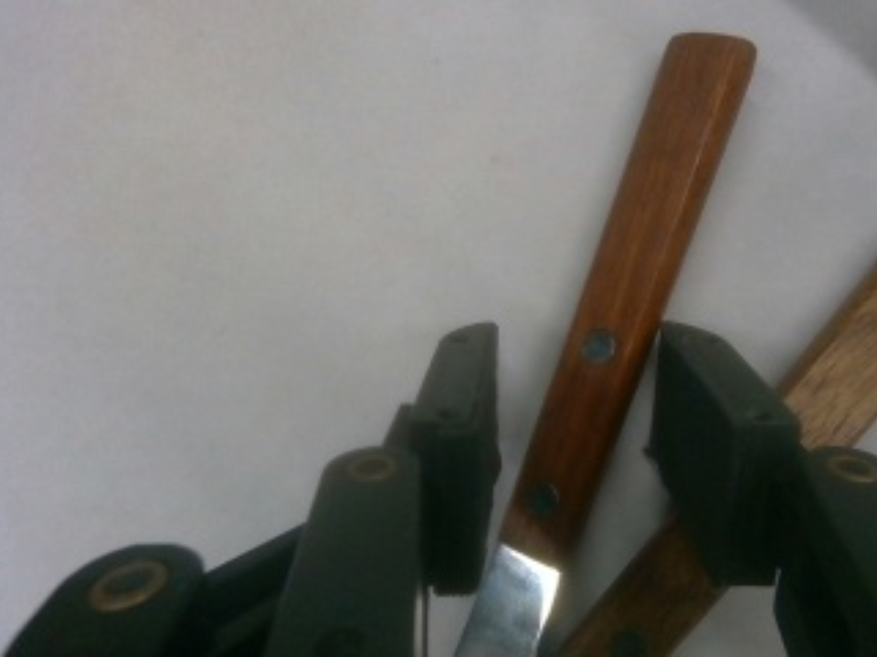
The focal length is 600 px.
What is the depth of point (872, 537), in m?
0.054
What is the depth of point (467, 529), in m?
0.072
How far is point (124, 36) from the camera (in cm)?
13.1
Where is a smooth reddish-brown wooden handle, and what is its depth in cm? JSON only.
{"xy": [705, 64], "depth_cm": 10.7}
